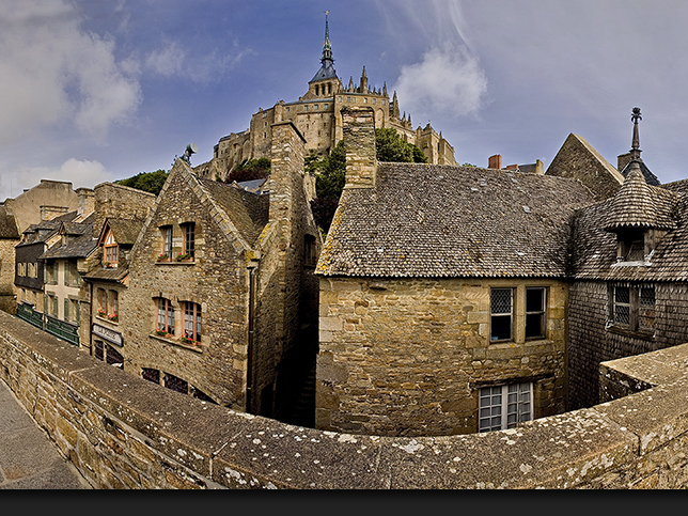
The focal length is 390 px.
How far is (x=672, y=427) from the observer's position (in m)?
3.24

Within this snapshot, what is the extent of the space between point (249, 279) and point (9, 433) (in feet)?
21.1

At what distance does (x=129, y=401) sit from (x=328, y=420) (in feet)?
21.8

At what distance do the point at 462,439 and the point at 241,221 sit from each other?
34.2 feet

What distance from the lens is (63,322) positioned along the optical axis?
2190 centimetres

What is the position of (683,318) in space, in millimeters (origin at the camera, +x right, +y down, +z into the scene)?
(6571, 1175, 7767)

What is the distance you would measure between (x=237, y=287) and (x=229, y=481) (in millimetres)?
8513

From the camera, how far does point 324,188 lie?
3475 cm

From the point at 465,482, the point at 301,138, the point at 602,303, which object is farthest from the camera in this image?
the point at 301,138

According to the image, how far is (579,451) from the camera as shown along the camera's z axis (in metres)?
2.68

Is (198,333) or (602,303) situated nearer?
(602,303)

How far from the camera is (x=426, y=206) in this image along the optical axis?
11057 millimetres

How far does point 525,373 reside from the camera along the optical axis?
9.80 meters

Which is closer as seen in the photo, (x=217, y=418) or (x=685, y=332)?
(x=217, y=418)

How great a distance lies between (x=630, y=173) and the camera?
969 centimetres

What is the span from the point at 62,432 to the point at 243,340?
21.3 feet

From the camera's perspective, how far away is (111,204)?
53.3 feet

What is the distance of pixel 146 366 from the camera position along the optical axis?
13.4 metres

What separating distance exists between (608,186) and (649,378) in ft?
37.3

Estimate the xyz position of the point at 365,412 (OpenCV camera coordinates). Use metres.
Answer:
(0.49, 3.56, 9.09)

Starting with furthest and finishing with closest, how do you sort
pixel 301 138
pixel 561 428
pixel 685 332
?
pixel 301 138
pixel 685 332
pixel 561 428

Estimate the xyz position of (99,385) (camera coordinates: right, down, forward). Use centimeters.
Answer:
(-224, 116, 356)

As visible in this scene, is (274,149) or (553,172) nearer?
(274,149)
